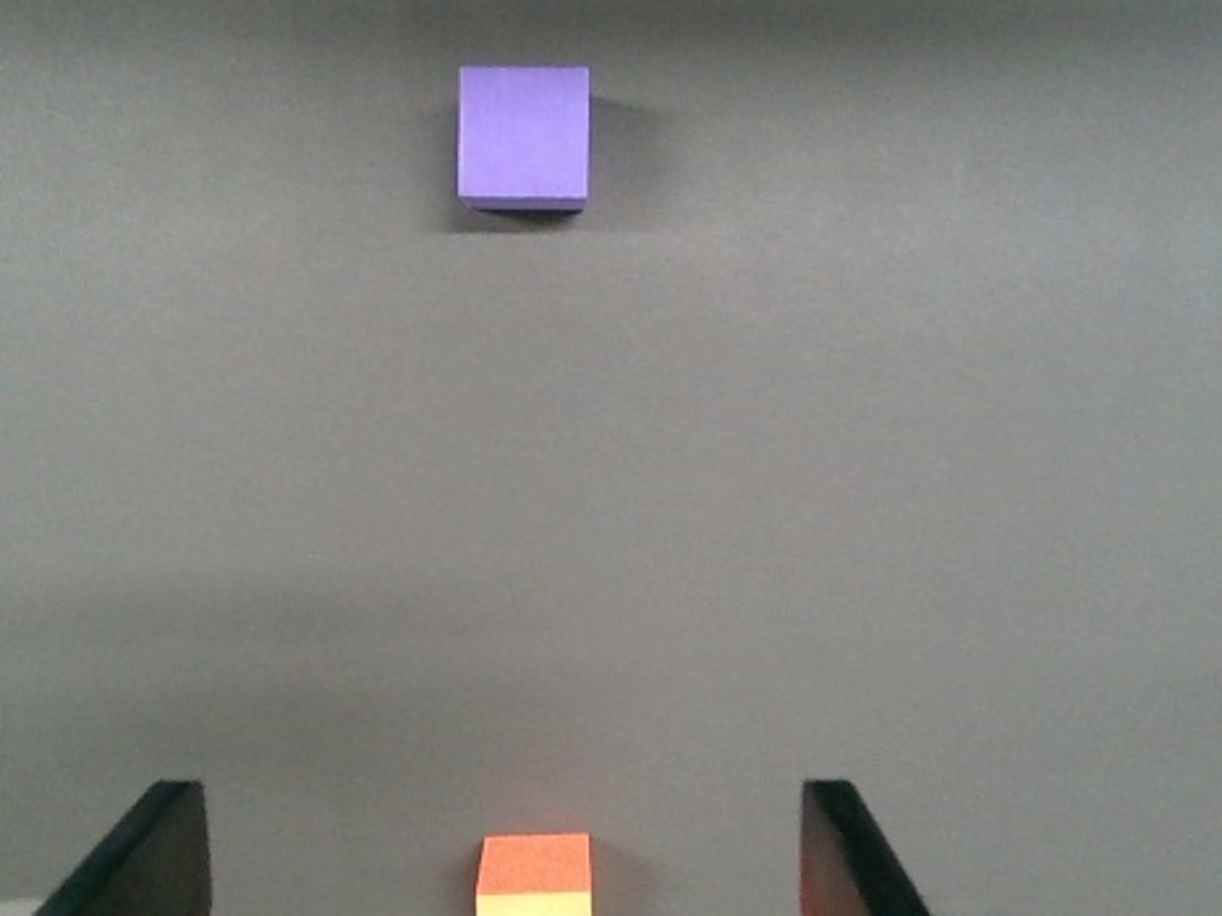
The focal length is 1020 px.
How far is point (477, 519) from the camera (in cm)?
55.3
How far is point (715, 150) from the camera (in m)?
0.524
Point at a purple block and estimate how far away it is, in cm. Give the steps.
Position in the image: (524, 116)
Opposite edges: (524, 69), (524, 210)
Size in pixels = 210 - 69 = 141 px
True size ≈ 6.4 cm
Distance from the camera = focal length × true size / size in pixels = 1020 × 6.4 / 141 = 46.3 cm
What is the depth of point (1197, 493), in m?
0.546
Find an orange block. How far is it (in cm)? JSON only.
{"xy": [535, 875], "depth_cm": 54.9}
